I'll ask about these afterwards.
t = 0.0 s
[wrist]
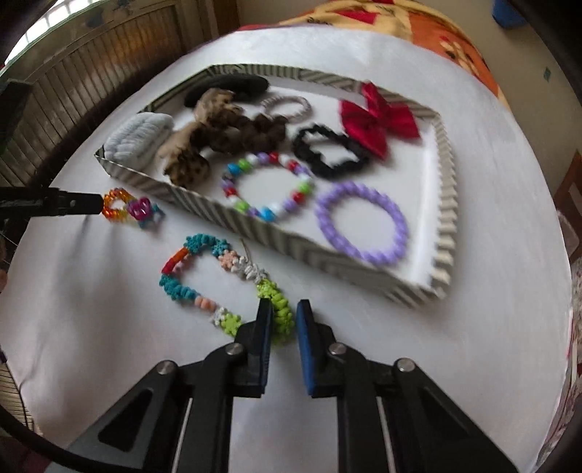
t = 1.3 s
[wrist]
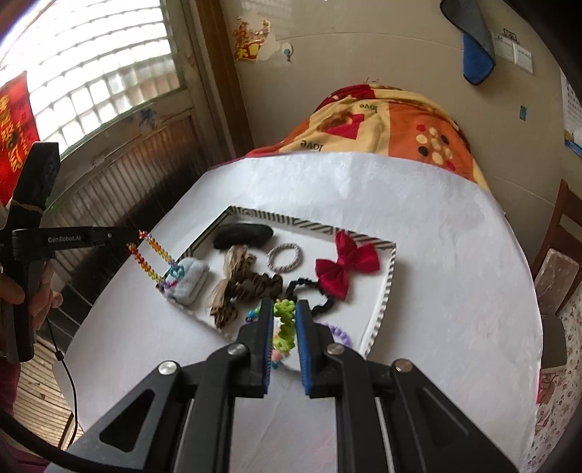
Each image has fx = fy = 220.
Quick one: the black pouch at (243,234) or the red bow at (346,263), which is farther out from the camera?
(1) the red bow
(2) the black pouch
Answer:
(2)
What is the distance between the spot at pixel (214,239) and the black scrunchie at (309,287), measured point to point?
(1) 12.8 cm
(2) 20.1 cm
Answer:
(2)
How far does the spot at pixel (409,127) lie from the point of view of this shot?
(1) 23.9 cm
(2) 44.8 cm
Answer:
(2)
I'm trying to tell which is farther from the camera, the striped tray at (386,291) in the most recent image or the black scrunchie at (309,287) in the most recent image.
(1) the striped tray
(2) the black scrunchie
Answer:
(2)
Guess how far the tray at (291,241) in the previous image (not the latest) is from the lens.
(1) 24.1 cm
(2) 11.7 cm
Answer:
(2)
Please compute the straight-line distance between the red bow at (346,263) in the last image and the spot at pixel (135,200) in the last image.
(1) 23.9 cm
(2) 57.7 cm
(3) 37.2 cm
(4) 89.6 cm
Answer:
(2)
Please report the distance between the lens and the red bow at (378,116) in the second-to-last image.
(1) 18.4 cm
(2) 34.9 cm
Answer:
(1)
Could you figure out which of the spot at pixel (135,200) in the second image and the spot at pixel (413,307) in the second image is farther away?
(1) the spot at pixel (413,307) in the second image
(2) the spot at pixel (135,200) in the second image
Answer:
(2)
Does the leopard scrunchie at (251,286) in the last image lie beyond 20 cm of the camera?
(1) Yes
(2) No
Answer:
(1)
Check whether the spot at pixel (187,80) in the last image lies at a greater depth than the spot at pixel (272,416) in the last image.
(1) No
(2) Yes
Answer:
(2)
